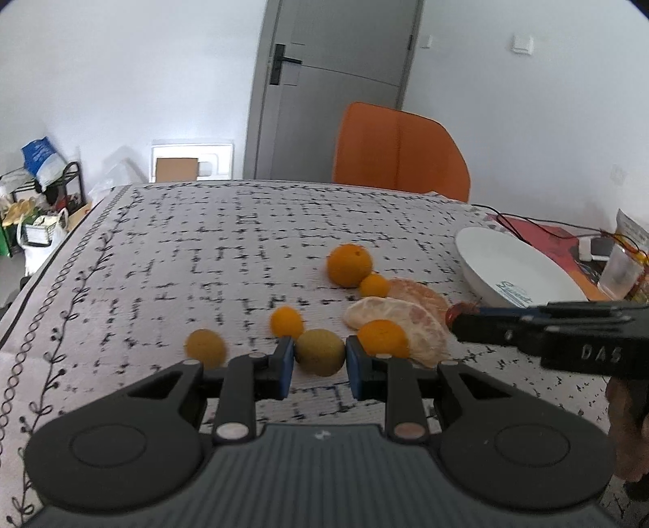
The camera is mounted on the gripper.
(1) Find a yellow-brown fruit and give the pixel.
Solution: (x=205, y=345)
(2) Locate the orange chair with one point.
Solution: (x=400, y=152)
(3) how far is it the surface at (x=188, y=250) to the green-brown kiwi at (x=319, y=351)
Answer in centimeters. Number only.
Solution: 20.0
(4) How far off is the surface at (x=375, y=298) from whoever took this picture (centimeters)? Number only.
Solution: 24.5
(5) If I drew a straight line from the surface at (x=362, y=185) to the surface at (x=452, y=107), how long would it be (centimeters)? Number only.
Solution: 89.9
